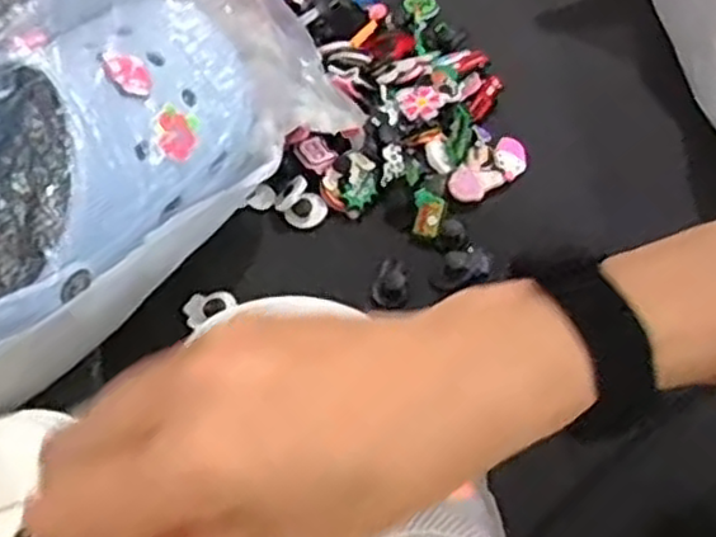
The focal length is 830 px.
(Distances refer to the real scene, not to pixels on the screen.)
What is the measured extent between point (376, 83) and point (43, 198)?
22.7 centimetres

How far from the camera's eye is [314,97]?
1.620 ft

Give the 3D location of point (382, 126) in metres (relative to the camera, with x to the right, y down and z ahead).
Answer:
(0.016, -0.084, 0.488)

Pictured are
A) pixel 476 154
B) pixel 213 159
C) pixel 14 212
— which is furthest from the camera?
pixel 476 154

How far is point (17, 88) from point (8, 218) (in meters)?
0.05

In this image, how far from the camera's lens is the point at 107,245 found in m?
0.39

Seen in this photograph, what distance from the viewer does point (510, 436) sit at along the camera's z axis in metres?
0.25

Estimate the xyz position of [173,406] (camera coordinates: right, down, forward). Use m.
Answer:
(-0.048, 0.036, 0.235)

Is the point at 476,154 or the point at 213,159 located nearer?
the point at 213,159

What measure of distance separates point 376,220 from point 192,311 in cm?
11.2

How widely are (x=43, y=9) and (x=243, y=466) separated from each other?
0.26 metres

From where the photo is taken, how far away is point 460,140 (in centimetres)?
48.7

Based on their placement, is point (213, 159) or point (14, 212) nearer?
point (14, 212)

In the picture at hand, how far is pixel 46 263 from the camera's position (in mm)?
364

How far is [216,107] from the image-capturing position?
432 mm

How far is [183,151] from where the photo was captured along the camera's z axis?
41.9 cm

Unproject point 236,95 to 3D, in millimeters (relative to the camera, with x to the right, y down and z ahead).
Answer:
(-61, -91, 442)

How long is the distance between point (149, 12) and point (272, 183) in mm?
118

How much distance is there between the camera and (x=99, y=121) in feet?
1.25

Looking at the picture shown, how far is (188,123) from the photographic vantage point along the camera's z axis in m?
0.42

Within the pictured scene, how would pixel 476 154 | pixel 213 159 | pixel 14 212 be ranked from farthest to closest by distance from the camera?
pixel 476 154 > pixel 213 159 > pixel 14 212

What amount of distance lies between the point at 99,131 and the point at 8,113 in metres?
0.04
